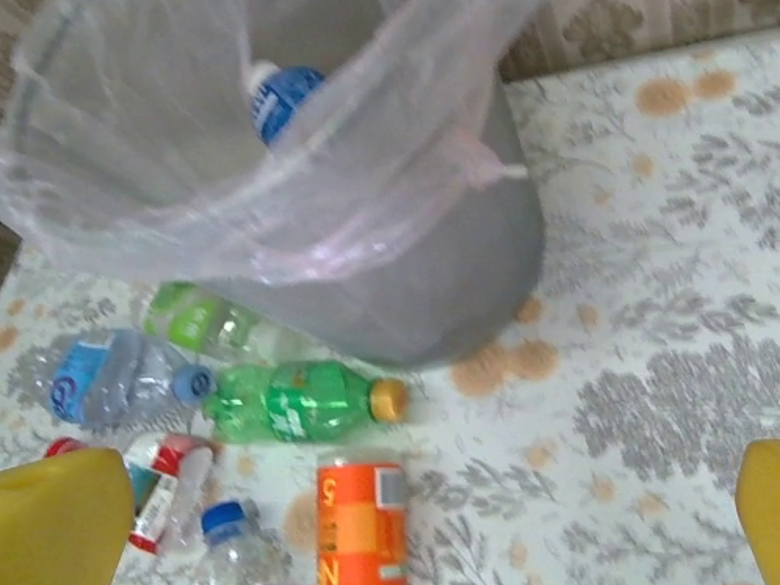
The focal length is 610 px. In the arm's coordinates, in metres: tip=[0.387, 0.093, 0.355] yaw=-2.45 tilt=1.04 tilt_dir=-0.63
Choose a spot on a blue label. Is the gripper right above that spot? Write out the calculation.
Blue label: pixel (285, 98)
Going straight down, the gripper lands at: (652, 574)
Error right in the picture ≈ -0.158 m
Error up in the picture ≈ 0.271 m
Picture right, in the arm's axes = (cos(yaw), sin(yaw)) = (cos(-2.45), sin(-2.45)) = (-0.770, -0.638)
Picture up, in the arm's axes = (-sin(yaw), cos(yaw)) = (0.638, -0.770)
Move = error right × picture right + error up × picture up = -0.158 × (-0.770, -0.638) + 0.271 × (0.638, -0.770) = (0.295, -0.108) m
Goal = tip + move = (0.387, 0.093) + (0.295, -0.108) = (0.682, -0.015) m
Length of the move = √(0.295² + (-0.108)²) = 0.314 m
Lined up (within 0.02 m)? 0.314 ≥ 0.02, so no
